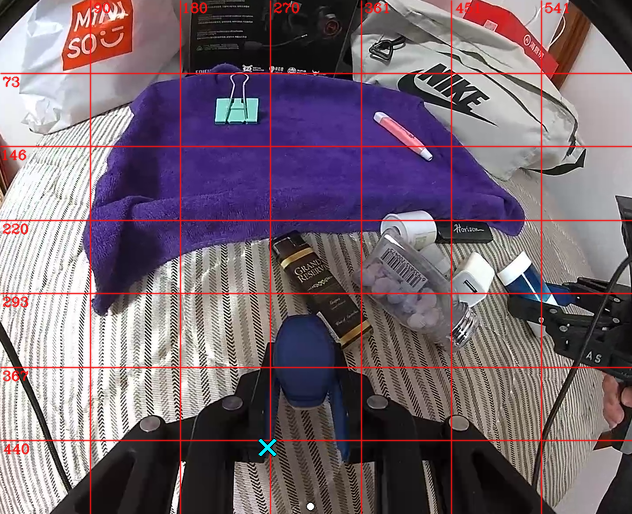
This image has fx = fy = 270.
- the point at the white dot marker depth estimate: 9.0 centimetres
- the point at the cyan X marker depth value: 6.1 centimetres
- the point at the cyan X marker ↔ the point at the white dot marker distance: 7.5 centimetres
